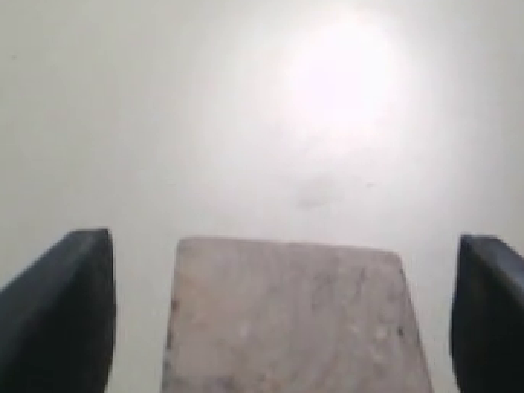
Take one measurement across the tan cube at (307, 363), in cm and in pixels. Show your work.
Actual span: about 3.7 cm
Endpoints: (165, 363), (425, 363)
Span in pixels = 425 - 165 = 260 px
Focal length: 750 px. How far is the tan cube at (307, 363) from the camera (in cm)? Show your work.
Distance from the camera = focal length * actual span / span in pixels = 750 * 3.7 / 260 = 10.7 cm
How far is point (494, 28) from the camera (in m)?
0.715
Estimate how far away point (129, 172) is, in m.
0.480
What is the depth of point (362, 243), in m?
0.452
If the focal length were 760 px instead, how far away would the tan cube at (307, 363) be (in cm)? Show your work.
Distance from the camera = focal length * actual span / span in pixels = 760 * 3.7 / 260 = 10.8 cm
